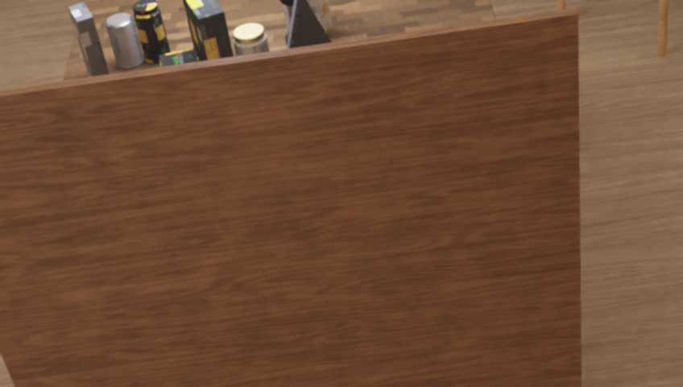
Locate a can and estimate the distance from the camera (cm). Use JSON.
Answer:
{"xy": [124, 41], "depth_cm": 275.2}

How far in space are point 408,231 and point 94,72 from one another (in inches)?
40.78

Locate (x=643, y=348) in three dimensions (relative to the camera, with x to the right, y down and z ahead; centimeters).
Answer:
(72.0, 37.0, 278.0)

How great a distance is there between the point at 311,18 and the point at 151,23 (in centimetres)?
42.0

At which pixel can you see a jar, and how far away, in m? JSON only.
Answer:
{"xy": [151, 30], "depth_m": 2.743}

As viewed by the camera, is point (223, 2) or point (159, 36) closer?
point (159, 36)

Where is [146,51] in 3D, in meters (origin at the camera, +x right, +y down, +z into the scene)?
(-0.467, -0.340, 2.782)

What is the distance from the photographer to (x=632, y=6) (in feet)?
13.365

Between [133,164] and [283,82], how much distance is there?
0.290 metres

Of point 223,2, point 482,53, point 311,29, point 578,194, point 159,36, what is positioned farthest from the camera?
point 223,2

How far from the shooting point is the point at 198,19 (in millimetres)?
2523

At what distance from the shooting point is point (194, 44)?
106.46 inches

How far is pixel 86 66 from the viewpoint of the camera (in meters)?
2.773

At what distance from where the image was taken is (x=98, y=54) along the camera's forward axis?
8.823ft

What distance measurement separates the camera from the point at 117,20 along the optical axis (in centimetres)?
274.6

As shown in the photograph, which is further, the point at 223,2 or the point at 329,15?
the point at 223,2

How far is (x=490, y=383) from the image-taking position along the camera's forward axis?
2255mm

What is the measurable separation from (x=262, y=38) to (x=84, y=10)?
0.421 m

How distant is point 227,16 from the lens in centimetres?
295.2
